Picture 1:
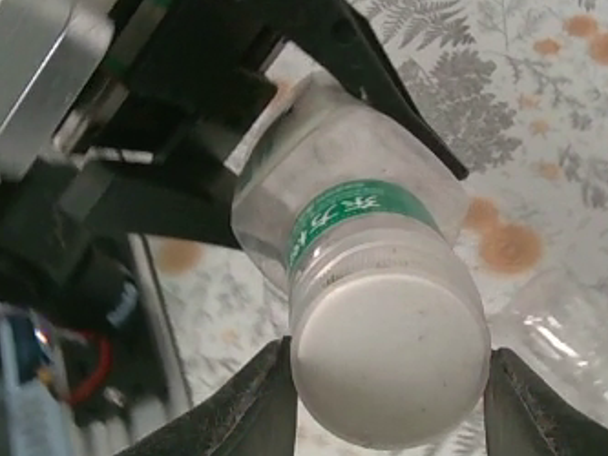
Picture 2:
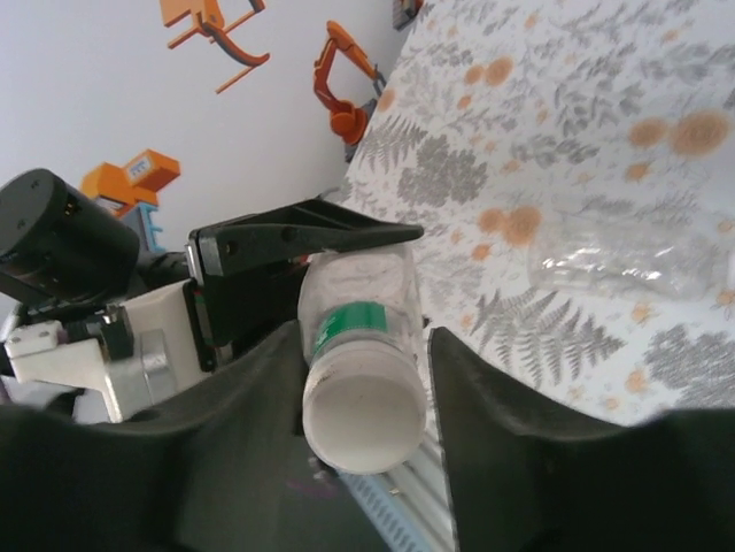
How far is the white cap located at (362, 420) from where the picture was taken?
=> about 14.0 cm
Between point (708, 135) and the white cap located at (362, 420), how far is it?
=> about 41.0 cm
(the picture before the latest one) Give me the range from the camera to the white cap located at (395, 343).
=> about 13.3 cm
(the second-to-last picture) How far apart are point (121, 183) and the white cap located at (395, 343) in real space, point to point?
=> about 11.2 cm
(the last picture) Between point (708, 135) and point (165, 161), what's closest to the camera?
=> point (708, 135)
